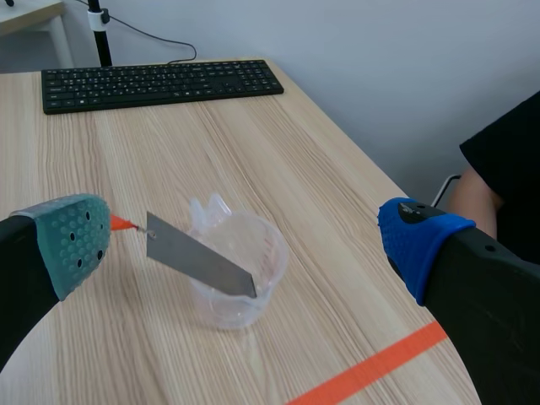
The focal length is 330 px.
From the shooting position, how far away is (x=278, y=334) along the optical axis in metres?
0.33

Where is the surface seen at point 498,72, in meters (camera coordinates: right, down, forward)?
(0.456, -0.261, 0.666)

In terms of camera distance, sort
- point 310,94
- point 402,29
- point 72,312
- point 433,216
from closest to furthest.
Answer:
1. point 433,216
2. point 72,312
3. point 402,29
4. point 310,94

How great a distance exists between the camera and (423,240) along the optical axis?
91mm

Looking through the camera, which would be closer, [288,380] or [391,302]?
[288,380]

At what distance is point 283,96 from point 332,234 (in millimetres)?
344

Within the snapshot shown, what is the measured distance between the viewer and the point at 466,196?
60.2 centimetres

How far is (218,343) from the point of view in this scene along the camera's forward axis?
0.32 meters

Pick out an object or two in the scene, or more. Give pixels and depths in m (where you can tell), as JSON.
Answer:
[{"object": "clear beaker", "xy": [229, 312]}, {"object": "metal strip", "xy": [198, 257], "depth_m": 0.286}]

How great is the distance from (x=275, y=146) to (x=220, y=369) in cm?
34.7

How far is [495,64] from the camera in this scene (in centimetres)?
65.7

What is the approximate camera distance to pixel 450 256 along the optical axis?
83mm

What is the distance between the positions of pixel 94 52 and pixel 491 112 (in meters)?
1.00

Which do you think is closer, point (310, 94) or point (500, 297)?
point (500, 297)

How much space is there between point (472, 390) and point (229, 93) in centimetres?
56.2

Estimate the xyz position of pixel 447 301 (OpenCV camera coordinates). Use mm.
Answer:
(45, 26, 85)

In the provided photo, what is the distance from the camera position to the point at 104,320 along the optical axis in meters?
0.31

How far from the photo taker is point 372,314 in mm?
361
